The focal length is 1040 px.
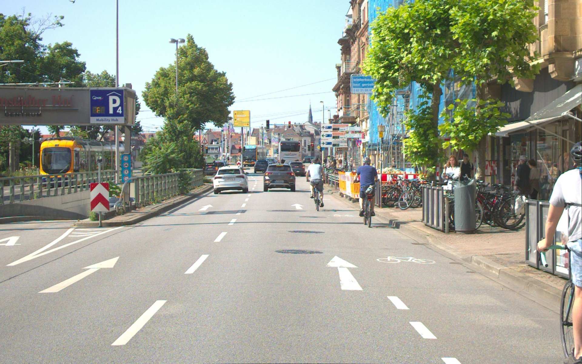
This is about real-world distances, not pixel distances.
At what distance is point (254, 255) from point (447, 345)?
28.4 feet

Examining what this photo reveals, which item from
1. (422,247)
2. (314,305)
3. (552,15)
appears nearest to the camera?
(314,305)

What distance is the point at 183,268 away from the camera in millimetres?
15580

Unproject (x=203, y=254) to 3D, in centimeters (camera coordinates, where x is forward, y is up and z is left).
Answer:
(1787, -131, 147)

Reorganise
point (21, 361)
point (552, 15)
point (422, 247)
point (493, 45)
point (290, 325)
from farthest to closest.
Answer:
point (552, 15) → point (493, 45) → point (422, 247) → point (290, 325) → point (21, 361)

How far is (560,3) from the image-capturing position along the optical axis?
27902 mm

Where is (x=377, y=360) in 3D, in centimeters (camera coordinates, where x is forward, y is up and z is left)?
(835, -145, -71)

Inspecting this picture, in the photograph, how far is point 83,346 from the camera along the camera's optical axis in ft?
29.4

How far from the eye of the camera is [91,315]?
11.0 meters

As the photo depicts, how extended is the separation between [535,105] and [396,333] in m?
24.5

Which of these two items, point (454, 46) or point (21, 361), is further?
point (454, 46)

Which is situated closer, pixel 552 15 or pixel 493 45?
pixel 493 45

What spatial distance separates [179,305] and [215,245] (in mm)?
8330

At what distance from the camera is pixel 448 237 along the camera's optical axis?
2139 cm

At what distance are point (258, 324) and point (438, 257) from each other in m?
8.59

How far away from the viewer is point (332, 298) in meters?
12.3

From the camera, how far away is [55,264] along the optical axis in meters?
16.8

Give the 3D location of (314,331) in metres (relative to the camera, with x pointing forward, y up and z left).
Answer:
(9.71, -1.43, -0.24)

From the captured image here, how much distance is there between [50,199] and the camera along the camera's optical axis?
131 ft

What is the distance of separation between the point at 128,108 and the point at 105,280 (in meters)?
19.1

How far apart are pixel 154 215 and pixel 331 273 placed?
56.2 ft

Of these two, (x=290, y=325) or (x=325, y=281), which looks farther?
(x=325, y=281)

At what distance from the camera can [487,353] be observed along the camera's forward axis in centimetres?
874
